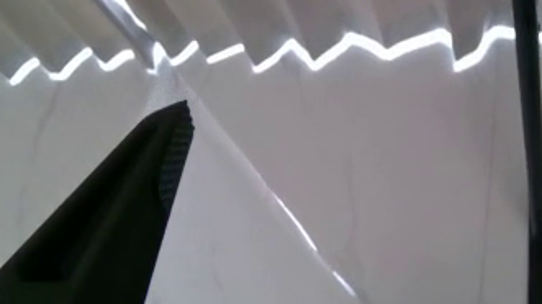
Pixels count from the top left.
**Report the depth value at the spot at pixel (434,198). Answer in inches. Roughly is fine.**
About 39 inches

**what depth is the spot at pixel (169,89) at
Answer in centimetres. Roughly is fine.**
About 146 centimetres

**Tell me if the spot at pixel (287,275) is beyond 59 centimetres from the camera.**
Yes

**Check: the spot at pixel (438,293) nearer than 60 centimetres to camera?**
No

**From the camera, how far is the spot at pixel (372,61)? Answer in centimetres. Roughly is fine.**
About 123 centimetres

